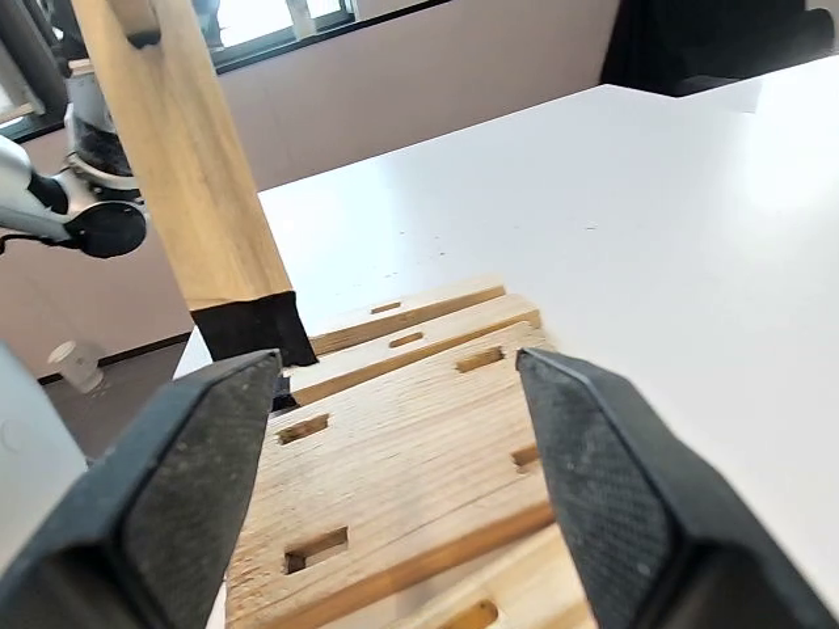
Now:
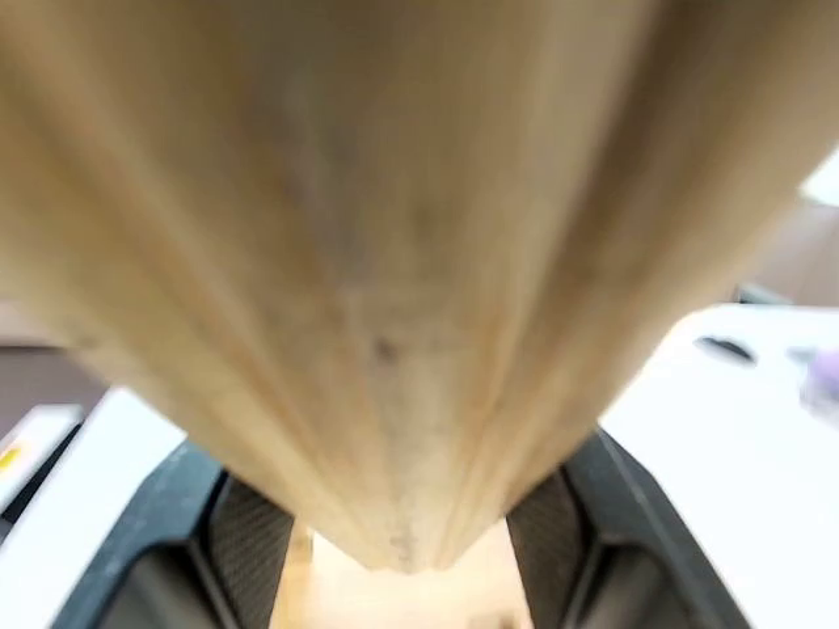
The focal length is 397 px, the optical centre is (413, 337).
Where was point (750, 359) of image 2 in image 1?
out of view
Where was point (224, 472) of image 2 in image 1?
on the gripper
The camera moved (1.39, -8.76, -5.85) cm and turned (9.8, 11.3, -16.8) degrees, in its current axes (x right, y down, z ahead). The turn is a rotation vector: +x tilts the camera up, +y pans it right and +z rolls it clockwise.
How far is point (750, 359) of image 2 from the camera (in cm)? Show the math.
Same point in image 1: out of view, so can't triangulate
Depth ≈ 70.5 cm
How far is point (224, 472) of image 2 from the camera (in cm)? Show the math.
Same point in image 1: it moves with the camera, so can't triangulate
Depth ≈ 5.7 cm
